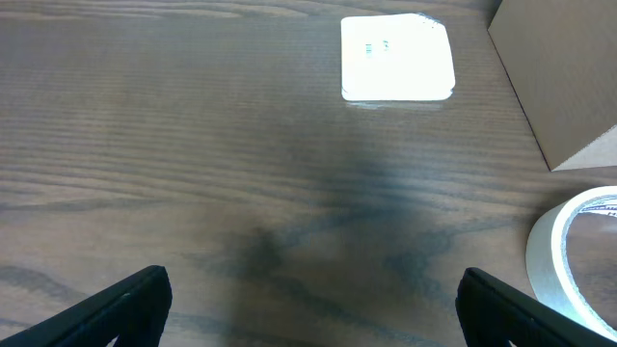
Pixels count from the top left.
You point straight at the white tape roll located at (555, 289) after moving 12.4 centimetres to the right and 4.8 centimetres down.
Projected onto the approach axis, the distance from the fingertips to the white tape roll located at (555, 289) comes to 4.4 centimetres.
